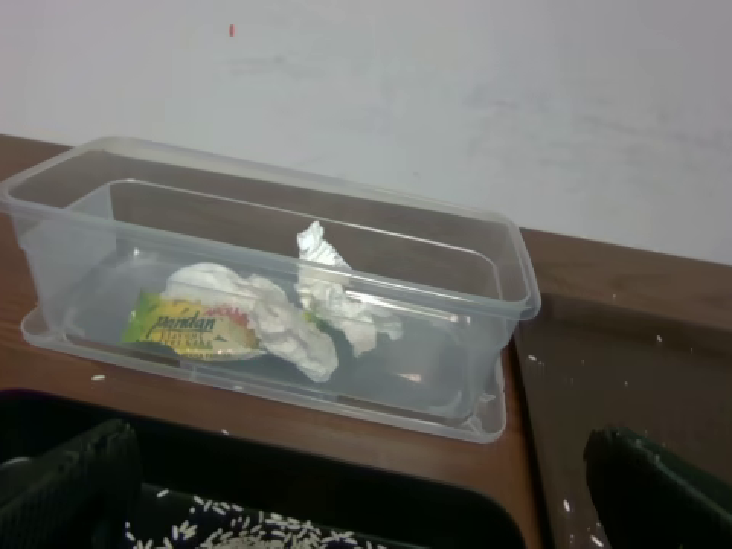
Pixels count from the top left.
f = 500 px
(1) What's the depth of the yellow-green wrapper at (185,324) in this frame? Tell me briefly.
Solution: From the viewpoint of this photo, the yellow-green wrapper at (185,324) is 12.2 inches away.
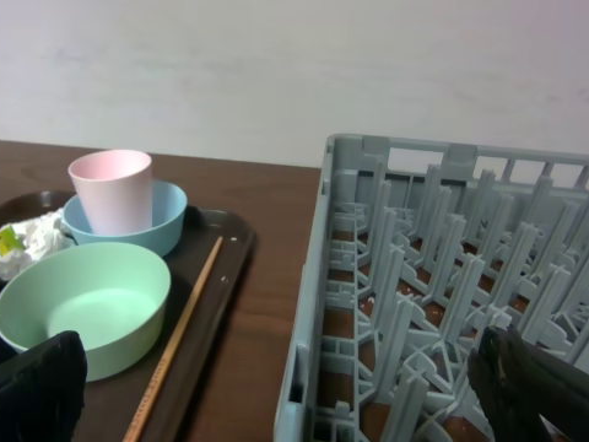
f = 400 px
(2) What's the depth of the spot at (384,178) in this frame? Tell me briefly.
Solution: From the viewpoint of this photo, the spot at (384,178) is 18.0 inches away.
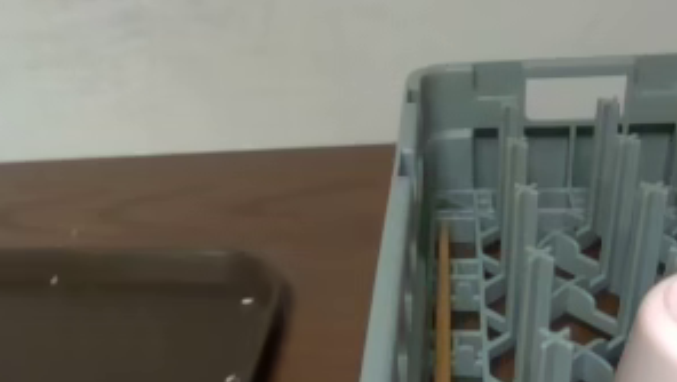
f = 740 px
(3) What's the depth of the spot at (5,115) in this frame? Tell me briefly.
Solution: From the viewpoint of this photo, the spot at (5,115) is 25.4 inches away.
